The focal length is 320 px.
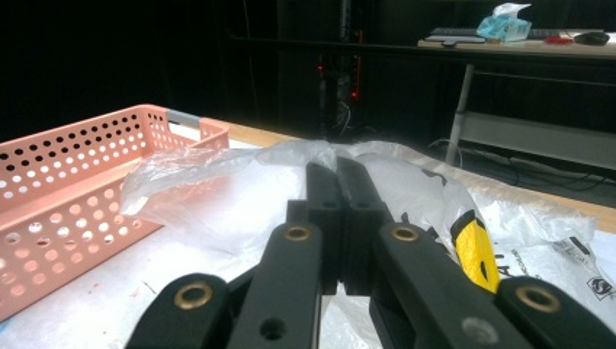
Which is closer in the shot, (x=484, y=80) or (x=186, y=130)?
(x=186, y=130)

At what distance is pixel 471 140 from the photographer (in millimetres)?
1599

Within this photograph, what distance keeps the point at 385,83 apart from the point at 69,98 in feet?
5.16

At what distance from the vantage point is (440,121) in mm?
1657

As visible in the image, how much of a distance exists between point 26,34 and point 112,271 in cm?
96.5

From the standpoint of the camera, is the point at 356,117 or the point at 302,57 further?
the point at 356,117

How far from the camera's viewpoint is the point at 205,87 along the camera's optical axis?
1.41 meters

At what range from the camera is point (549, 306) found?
0.177 ft

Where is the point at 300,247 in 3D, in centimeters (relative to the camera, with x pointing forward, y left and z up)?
(6.8, 0.2, -1.6)

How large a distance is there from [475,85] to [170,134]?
146.4 cm

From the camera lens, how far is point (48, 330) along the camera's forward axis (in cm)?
25.3

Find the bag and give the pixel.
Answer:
[218, 197]

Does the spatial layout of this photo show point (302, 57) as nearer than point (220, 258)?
No

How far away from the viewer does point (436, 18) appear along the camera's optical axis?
166.5 centimetres

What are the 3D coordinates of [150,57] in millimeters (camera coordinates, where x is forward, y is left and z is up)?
(1235, 618, 459)

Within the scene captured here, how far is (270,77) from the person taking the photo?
4.575 ft

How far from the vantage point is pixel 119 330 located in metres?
0.25

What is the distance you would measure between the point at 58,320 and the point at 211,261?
128 mm
